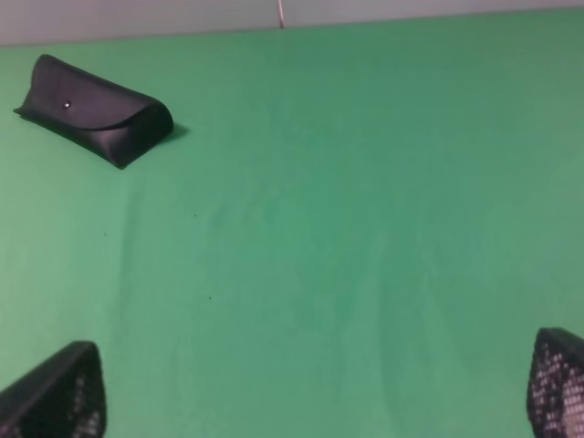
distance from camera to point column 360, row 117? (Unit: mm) 542 millimetres
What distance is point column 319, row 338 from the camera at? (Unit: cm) 39.0 centimetres
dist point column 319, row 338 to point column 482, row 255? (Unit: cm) 14.0 centimetres
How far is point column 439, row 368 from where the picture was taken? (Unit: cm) 36.6 centimetres
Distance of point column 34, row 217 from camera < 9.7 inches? no
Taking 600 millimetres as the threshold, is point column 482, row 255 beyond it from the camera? no
